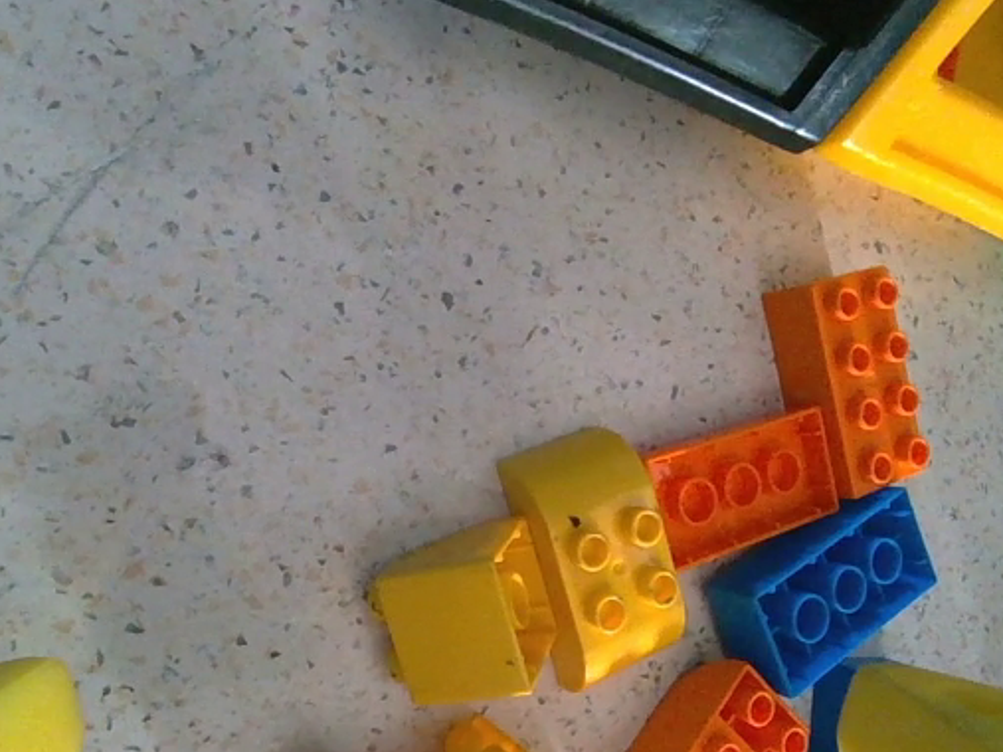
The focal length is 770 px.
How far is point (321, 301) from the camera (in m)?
0.182
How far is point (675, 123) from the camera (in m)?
0.222
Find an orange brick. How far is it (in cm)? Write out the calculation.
Pixel: (738, 487)
Edges: (731, 433), (763, 539)
Span in pixels = sqrt((763 - 731)**2 + (539 - 433)**2) = 111 px
True span ~ 3.1 cm
Depth = focal length * true span / span in pixels = 770 * 3.1 / 111 = 21.5 cm
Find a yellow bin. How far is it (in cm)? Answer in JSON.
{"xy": [982, 141], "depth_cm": 20.8}
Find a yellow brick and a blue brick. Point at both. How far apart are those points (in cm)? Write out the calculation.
Yellow brick: pixel (580, 487), depth ~ 18.8 cm
Blue brick: pixel (818, 588), depth ~ 21.2 cm
Offset across the image ~ 7.6 cm
Depth offset = 21.2 - 18.8 = 2.4 cm
Distance = sqrt(offset across the image**2 + depth offset**2) = sqrt(7.6**2 + 2.4**2) = 8.0 cm
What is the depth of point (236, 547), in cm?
17.3
